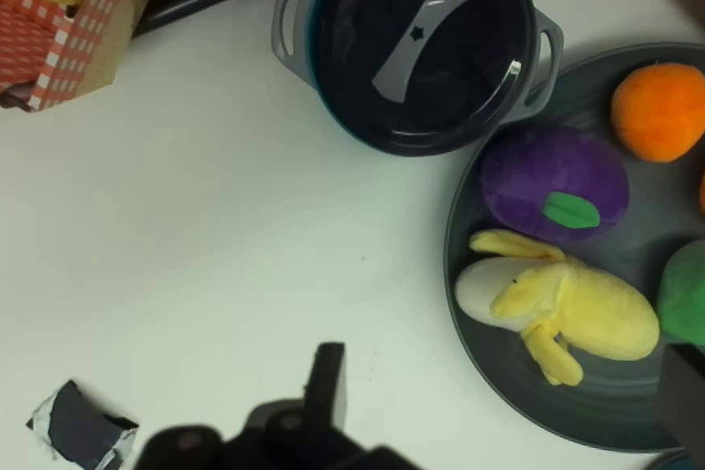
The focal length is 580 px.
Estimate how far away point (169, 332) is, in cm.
41.1
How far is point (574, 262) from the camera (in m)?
0.356
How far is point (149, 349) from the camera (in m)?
0.414
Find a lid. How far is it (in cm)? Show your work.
Position in the image: (436, 73)
Endpoints: (313, 78), (526, 78)
Size in pixels = 526 - 313 = 213 px
Real size: about 10.8 cm
Distance from the camera = focal length * real size / size in pixels = 580 * 10.8 / 213 = 29.4 cm
